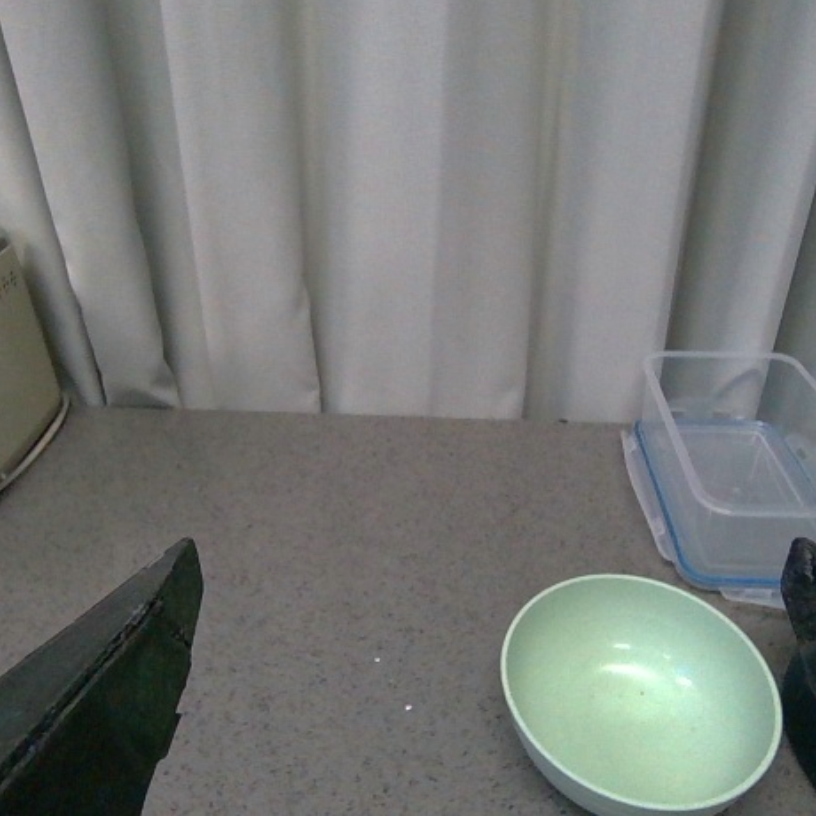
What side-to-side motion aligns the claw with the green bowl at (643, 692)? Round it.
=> 12 cm right
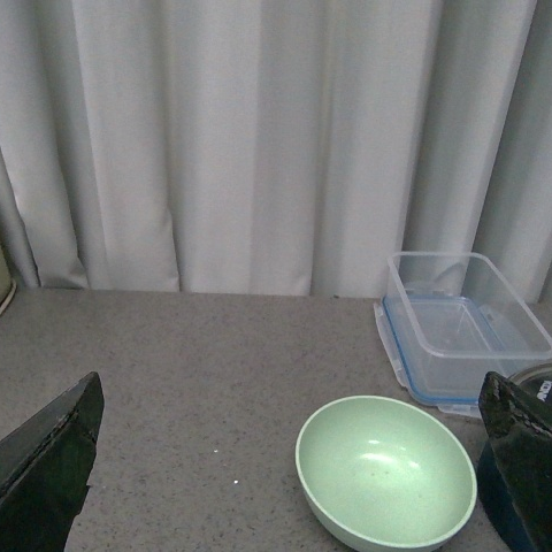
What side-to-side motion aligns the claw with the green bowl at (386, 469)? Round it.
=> 12 cm right
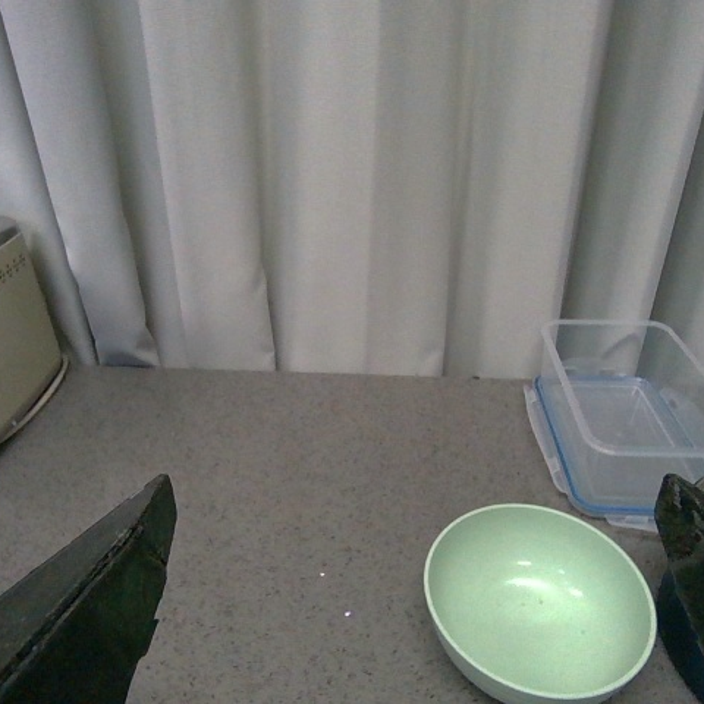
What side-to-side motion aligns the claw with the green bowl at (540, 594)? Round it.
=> 12 cm right
